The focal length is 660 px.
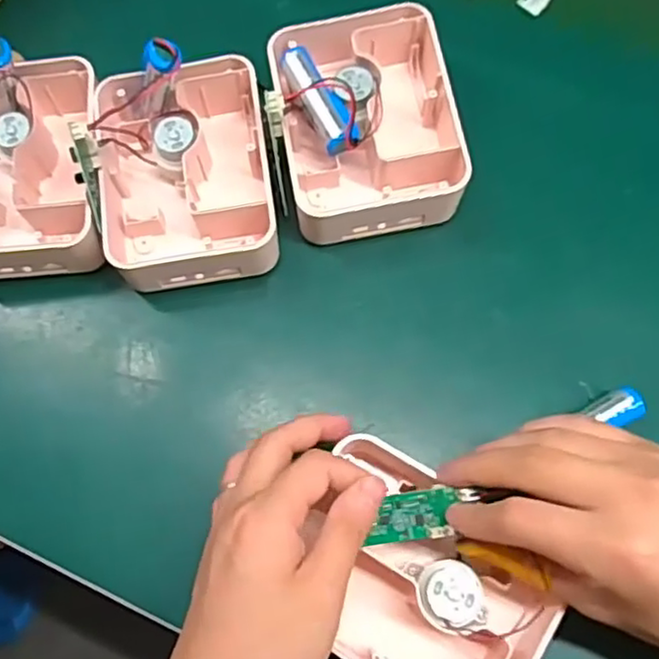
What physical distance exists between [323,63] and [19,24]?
225mm

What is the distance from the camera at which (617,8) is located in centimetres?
49.0

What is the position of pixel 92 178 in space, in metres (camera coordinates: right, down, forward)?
(-0.139, -0.084, 0.374)

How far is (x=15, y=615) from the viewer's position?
0.933m

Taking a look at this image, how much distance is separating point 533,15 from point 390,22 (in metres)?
0.125

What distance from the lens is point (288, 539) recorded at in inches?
11.01

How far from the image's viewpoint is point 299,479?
29.8cm

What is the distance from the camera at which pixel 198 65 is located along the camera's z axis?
0.403m

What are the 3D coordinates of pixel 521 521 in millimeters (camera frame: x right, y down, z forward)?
(75, 79, 273)

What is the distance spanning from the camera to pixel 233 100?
0.418 meters

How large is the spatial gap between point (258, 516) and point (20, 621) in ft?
2.899

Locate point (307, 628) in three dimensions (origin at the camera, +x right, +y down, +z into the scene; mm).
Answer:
(-11, 126, 268)

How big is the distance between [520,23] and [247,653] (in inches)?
17.42

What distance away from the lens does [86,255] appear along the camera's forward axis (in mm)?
384

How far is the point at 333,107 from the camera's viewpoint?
397 mm

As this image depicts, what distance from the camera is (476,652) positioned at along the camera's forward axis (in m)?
0.336

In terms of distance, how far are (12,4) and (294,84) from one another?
232 mm
